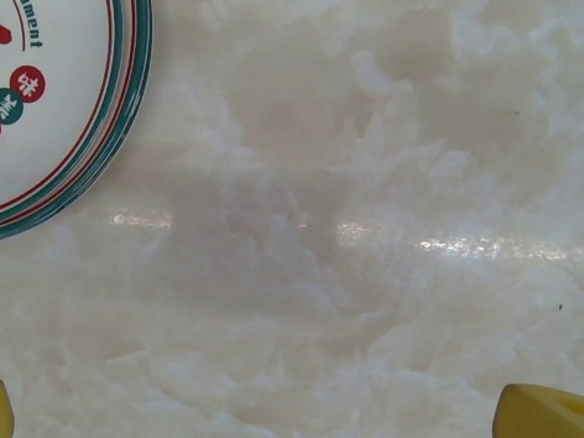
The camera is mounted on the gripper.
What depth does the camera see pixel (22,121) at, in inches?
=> 8 inches
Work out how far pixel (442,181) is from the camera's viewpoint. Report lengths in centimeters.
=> 25 centimeters
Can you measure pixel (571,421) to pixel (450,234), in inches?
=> 7 inches
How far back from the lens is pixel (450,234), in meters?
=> 0.25 meters
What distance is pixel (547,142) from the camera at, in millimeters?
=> 253 millimeters
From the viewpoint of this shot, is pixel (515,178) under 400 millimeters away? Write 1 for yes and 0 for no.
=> 1
